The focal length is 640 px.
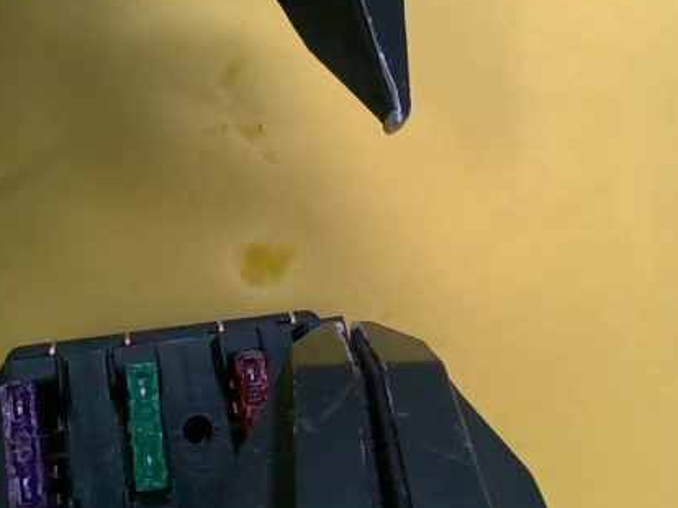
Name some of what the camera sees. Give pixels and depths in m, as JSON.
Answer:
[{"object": "fuse box", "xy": [123, 476], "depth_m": 0.108}]

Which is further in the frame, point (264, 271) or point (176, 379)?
point (264, 271)

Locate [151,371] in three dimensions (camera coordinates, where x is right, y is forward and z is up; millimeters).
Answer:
(-34, 115, -21)

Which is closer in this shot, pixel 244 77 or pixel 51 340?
pixel 51 340

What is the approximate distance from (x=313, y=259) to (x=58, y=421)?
67mm

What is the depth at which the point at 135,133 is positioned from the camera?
156mm

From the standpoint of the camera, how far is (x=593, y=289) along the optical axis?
0.163 metres

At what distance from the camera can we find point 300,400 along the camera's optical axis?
70 mm

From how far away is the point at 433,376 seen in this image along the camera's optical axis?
0.077 m

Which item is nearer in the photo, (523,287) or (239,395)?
(239,395)

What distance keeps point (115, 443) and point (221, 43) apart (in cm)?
10.9

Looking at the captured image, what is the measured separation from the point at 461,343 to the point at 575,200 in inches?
2.09

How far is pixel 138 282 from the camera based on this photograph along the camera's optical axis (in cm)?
14.2

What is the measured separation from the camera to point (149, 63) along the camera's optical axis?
0.165m

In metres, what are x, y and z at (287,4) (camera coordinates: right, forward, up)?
(-0.011, 0.141, 0.054)

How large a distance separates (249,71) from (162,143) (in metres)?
0.032

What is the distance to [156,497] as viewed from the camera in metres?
0.107

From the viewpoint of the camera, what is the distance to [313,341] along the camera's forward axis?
94 millimetres
